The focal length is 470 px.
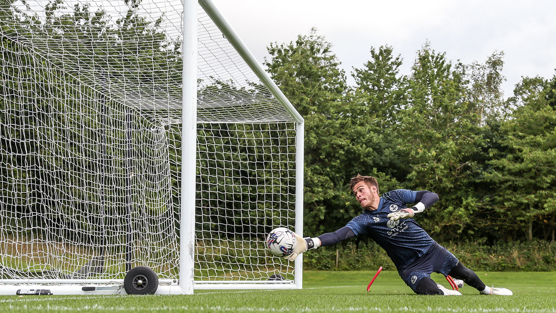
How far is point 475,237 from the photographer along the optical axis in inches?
750

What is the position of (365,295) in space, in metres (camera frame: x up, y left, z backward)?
(-1.21, -0.76, -4.11)

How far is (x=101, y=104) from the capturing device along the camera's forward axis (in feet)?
24.1

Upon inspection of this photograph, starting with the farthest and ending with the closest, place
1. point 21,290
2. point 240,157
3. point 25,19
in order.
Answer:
point 240,157 > point 25,19 > point 21,290

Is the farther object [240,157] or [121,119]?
[240,157]

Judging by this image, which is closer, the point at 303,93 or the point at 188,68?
the point at 188,68

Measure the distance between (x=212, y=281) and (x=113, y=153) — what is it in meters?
2.71

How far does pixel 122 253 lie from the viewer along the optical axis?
24.8 ft

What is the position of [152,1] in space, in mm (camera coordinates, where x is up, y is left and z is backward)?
(1533, 1241, -4656)

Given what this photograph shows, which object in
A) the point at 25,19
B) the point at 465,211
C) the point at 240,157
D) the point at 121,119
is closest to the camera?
the point at 25,19

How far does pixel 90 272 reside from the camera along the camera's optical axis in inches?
253

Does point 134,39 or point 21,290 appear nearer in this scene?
point 21,290

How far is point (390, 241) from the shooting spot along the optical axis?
14.2 feet

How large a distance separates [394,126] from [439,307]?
68.1 feet

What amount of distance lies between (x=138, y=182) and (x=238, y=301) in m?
5.31

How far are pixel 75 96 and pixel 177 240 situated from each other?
4.50m

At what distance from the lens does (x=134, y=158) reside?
7.58 m

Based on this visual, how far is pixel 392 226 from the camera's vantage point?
427cm

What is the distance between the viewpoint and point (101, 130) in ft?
30.3

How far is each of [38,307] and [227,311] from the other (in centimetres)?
105

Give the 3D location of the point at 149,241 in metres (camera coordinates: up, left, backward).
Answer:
(-1.46, 2.19, -8.05)

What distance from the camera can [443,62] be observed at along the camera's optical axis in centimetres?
2388

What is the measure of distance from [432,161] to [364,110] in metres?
4.08
